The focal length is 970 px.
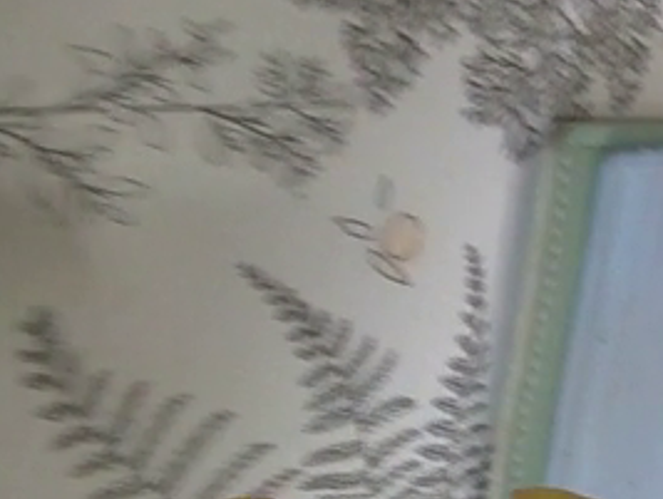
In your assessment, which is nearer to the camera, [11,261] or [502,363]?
[11,261]

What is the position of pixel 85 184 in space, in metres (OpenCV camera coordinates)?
(-0.029, -0.008, 0.114)

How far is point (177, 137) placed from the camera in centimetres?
11.9

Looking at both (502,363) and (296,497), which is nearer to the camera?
(296,497)

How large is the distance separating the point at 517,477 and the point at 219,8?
101mm

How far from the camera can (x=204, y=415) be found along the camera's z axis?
5.31 inches

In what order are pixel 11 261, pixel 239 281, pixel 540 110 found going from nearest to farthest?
pixel 11 261 → pixel 239 281 → pixel 540 110

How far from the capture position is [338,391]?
14.9 centimetres

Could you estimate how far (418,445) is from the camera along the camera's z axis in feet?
0.537

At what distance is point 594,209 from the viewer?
0.541 ft

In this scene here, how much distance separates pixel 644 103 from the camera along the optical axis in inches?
6.92

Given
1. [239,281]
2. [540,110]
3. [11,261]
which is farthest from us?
[540,110]

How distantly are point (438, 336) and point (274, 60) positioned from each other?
57 millimetres

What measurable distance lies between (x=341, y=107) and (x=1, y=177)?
0.047 meters

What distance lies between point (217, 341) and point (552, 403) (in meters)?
0.067

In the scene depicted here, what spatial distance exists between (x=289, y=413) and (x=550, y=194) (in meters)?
0.058

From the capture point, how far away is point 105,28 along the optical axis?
0.360ft

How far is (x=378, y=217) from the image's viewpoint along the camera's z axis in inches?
5.66

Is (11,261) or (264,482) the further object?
(264,482)

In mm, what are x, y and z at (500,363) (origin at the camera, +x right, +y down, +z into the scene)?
(30, 20, 171)

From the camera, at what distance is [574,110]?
0.164m

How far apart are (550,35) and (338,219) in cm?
4.9

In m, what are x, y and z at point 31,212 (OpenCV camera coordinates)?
(-0.034, -0.004, 0.111)
